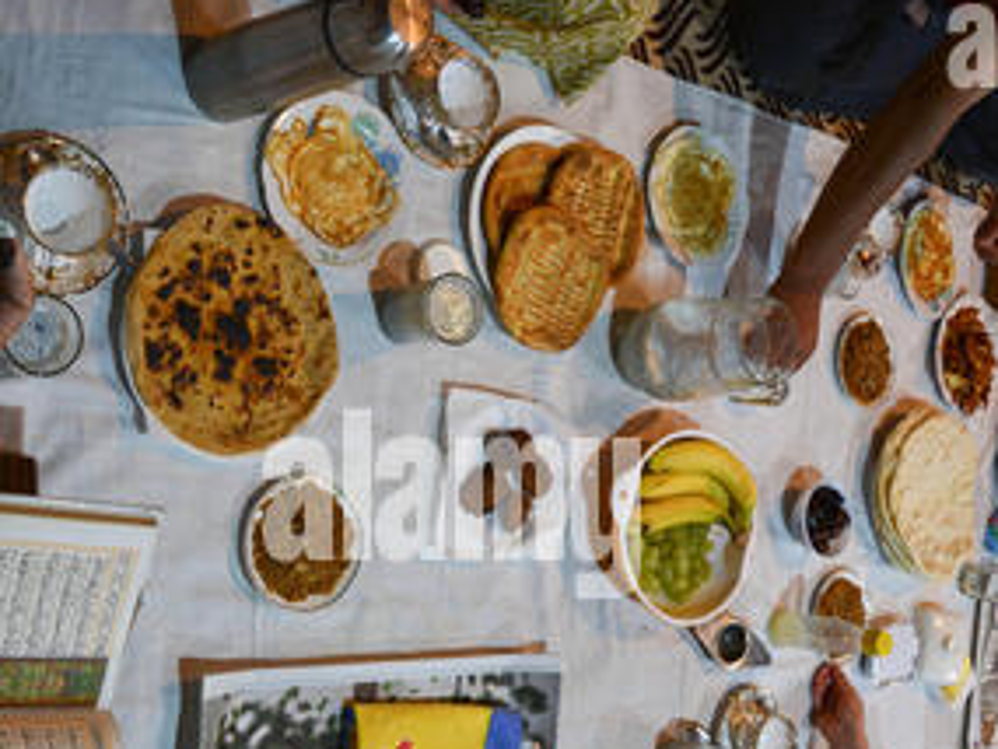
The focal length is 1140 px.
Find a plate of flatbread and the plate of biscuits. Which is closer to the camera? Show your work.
Plate of flatbread: pixel (229, 334), depth ≈ 105.6 cm
Plate of biscuits: pixel (551, 232), depth ≈ 122.7 cm
Compare the depths: 105.6 < 122.7
Closer to the camera: plate of flatbread
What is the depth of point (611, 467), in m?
1.33
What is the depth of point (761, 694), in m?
1.49
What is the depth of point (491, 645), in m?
1.27
